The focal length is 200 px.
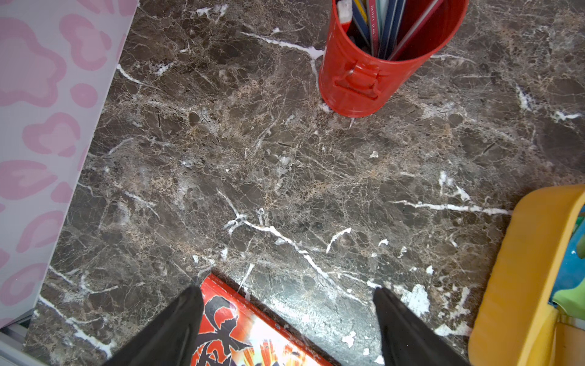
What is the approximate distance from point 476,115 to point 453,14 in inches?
6.07

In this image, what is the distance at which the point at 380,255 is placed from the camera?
0.250m

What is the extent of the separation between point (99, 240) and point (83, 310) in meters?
0.090

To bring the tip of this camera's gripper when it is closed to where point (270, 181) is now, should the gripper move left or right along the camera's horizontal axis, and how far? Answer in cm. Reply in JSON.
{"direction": "left", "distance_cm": 2.2}

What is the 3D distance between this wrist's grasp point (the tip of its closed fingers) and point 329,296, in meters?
0.186

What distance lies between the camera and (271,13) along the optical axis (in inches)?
10.55

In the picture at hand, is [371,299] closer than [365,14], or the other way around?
[365,14]

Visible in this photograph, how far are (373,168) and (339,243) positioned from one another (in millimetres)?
97

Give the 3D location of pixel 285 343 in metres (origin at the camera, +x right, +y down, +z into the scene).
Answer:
(-0.002, 0.179, 0.242)

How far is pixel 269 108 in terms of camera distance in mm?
265

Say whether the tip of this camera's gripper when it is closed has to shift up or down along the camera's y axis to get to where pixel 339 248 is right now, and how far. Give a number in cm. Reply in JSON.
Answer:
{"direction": "down", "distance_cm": 2.6}

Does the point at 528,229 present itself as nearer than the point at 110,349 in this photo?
Yes

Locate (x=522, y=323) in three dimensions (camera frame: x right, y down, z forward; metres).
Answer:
(0.203, 0.113, 0.175)

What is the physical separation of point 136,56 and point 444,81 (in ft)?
1.319

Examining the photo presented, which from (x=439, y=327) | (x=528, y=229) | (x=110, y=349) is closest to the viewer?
(x=528, y=229)

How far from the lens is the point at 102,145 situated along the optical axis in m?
0.280

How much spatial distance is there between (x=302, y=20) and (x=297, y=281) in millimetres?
313

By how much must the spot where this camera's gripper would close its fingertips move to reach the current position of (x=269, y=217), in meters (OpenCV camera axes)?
(-0.024, -0.008, 0.166)

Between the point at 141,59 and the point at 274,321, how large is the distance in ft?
1.213

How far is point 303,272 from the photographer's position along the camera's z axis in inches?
10.10

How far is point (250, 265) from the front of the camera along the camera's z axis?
0.261m

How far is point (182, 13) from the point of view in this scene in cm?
27.7

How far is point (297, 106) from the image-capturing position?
26.2cm

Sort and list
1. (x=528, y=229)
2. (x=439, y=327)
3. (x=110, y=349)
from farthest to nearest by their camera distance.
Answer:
(x=110, y=349) → (x=439, y=327) → (x=528, y=229)

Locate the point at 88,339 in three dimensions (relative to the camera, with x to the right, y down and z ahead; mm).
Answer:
(-268, 198, 274)

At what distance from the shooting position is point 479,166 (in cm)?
24.4

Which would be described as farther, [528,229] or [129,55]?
[129,55]
